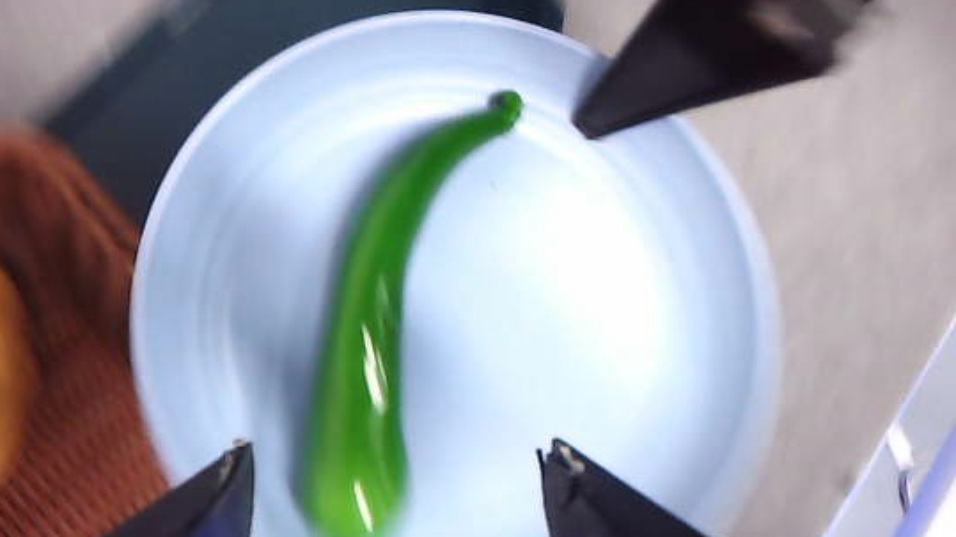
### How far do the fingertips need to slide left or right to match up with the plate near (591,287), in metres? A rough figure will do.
Right 0.07 m.

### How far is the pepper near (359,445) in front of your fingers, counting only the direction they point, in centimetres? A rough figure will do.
Approx. 11 cm.

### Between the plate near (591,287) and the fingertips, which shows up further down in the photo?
The fingertips.

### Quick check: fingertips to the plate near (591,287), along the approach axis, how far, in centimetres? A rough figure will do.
Approx. 17 cm.

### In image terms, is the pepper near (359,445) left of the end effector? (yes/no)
Yes.

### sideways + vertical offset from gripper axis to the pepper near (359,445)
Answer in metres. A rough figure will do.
Left 0.01 m and down 0.05 m.

